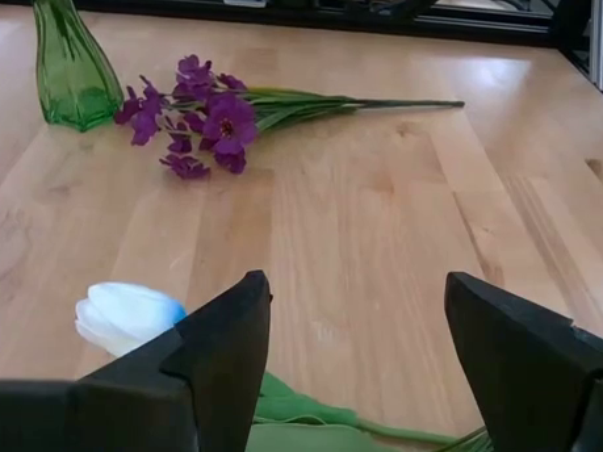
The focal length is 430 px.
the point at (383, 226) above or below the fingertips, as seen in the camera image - Above
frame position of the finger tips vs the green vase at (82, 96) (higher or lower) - Lower
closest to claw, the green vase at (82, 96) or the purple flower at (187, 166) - The purple flower
